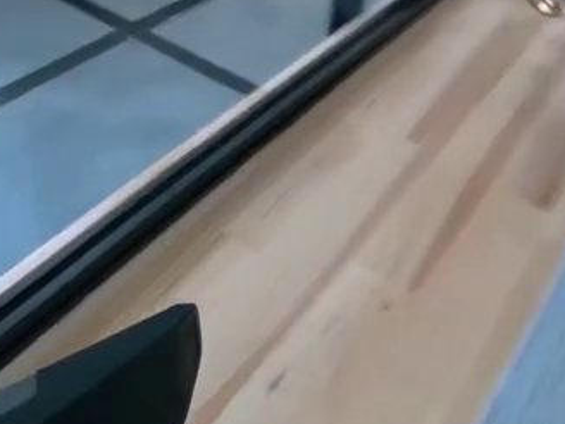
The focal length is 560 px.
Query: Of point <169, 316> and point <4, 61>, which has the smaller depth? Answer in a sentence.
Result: Point <169, 316> sits closer.
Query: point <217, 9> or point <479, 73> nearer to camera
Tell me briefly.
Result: Point <479, 73>.
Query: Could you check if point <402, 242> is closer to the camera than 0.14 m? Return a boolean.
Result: False
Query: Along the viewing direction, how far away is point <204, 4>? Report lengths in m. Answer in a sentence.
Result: It's about 2.31 m away.
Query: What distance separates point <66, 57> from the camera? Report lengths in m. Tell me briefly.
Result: 2.03 m, roughly.
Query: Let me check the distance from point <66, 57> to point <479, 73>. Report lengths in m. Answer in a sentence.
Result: That's roughly 1.84 m.
